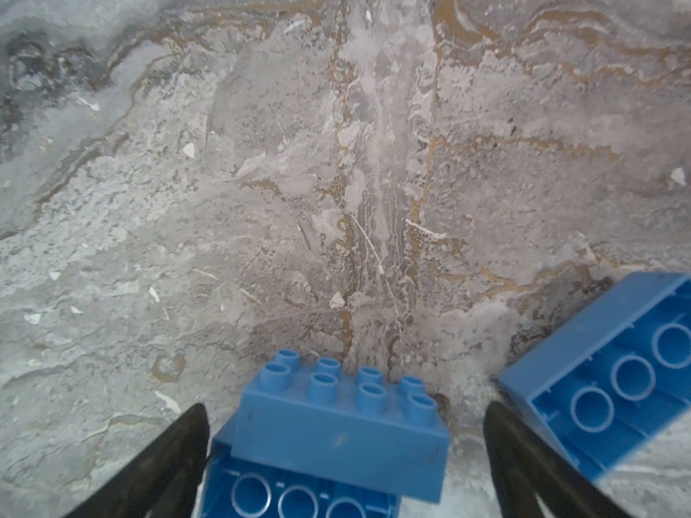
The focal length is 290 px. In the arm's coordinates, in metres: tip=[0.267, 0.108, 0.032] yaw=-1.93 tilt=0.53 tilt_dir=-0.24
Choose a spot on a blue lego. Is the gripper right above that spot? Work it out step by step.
Blue lego: pixel (340, 426)
Where the gripper would land: (350, 420)
Gap right in the picture: about -0.003 m
Gap up in the picture: about 0.001 m
Picture right, in the arm's axes = (cos(yaw), sin(yaw)) = (cos(-1.93), sin(-1.93)) = (-0.352, -0.936)
Picture up, in the arm's axes = (-sin(yaw), cos(yaw)) = (0.936, -0.352)
Move = gap right * picture right + gap up * picture up = -0.003 * (-0.352, -0.936) + 0.001 * (0.936, -0.352) = (0.002, 0.002) m
New position = tip + move = (0.267, 0.108) + (0.002, 0.002) = (0.269, 0.110) m
Distance to move = sqrt(0.002^2 + 0.002^2) = 0.003 m
Lined up (within 0.02 m)? 0.003 < 0.02, so yes
